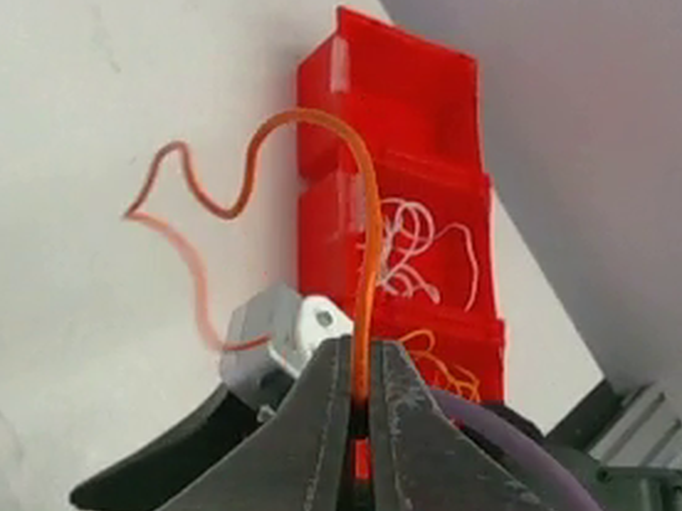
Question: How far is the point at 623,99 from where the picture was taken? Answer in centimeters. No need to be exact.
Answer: It's roughly 83 centimeters from the lens.

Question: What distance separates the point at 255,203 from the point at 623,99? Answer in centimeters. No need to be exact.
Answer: My estimate is 34 centimeters.

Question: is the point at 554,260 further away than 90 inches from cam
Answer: No

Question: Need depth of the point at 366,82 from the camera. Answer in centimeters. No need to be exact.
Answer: 81 centimeters from the camera.

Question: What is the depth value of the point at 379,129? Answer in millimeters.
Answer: 819 millimeters, roughly.

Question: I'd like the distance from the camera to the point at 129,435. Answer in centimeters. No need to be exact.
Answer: Estimated at 61 centimeters.

